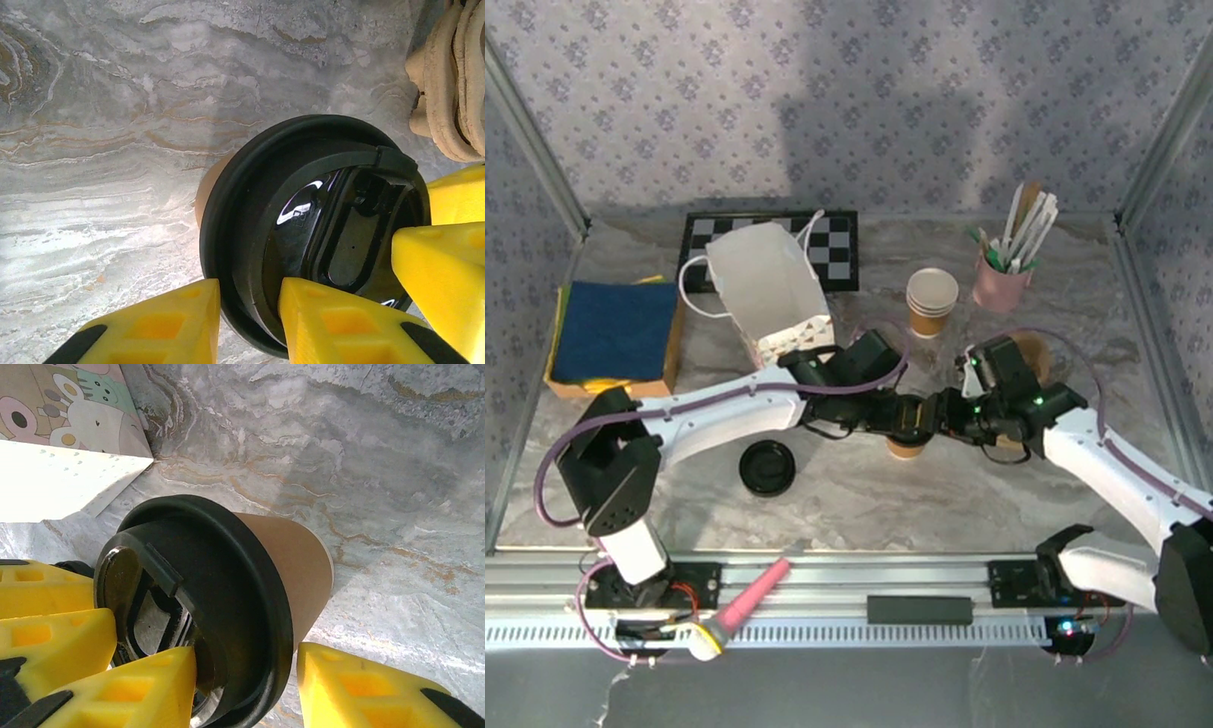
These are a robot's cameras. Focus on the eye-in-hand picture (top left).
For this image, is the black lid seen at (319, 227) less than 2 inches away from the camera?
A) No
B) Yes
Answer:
A
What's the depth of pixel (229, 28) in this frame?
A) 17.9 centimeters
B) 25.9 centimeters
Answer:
A
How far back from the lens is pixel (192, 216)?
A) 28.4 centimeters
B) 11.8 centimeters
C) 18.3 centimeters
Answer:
C
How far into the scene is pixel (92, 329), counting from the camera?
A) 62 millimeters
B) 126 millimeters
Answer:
A
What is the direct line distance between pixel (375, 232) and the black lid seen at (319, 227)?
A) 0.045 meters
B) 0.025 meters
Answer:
B
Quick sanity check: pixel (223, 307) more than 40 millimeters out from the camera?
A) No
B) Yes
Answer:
B
